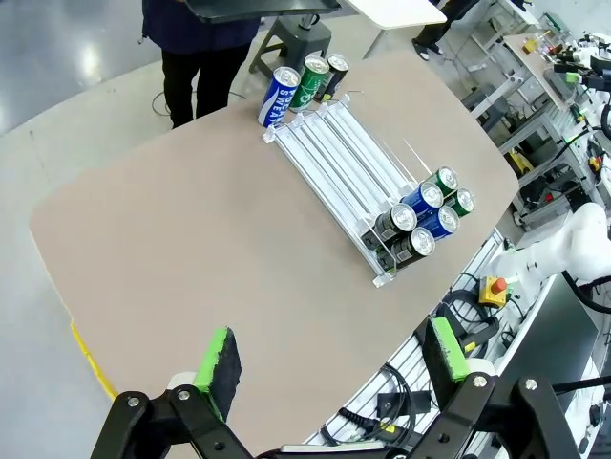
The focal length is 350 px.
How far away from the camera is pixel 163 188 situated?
576 mm

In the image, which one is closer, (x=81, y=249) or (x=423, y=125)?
(x=81, y=249)

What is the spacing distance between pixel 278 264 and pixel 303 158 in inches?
8.97

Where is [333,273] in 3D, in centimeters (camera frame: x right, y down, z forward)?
(5.3, 7.2, 63.4)

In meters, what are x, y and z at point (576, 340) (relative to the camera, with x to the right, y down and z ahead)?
(0.999, 0.393, 0.951)

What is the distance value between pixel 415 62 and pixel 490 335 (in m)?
0.871

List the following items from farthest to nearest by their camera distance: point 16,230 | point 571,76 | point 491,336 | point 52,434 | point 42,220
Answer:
1. point 571,76
2. point 16,230
3. point 52,434
4. point 491,336
5. point 42,220

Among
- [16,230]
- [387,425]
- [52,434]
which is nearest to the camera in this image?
[387,425]

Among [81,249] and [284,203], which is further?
[284,203]

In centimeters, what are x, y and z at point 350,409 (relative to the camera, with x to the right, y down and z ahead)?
(10.2, 39.1, 70.0)

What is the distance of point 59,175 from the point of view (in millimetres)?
1338

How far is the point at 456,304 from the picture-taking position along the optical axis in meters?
0.900

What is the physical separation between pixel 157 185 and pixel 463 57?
12.006 feet

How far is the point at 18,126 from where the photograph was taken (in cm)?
132.0

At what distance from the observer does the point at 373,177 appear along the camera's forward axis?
740 millimetres

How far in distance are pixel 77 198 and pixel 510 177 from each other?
45.71 inches

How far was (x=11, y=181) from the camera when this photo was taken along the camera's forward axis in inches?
48.32

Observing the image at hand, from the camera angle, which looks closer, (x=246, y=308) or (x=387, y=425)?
(x=246, y=308)

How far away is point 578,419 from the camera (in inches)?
31.47

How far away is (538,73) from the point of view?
1.649 meters

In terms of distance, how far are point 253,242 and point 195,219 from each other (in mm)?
110

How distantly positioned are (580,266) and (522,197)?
2127mm

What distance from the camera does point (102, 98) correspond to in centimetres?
155.2
